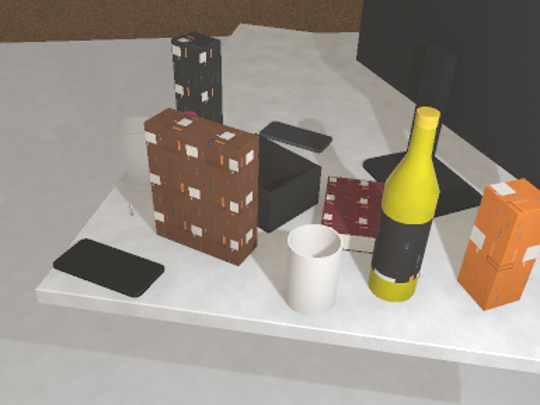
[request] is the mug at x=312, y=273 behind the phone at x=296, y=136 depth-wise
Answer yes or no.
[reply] No.
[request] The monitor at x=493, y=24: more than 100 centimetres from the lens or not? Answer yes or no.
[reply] No.
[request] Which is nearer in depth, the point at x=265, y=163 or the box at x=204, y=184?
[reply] The box at x=204, y=184.
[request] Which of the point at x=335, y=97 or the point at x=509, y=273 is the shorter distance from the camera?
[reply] The point at x=509, y=273.
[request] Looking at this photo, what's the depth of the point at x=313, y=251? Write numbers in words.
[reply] Eighty-four centimetres.
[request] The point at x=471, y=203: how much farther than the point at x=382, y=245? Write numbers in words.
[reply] Twenty-five centimetres.
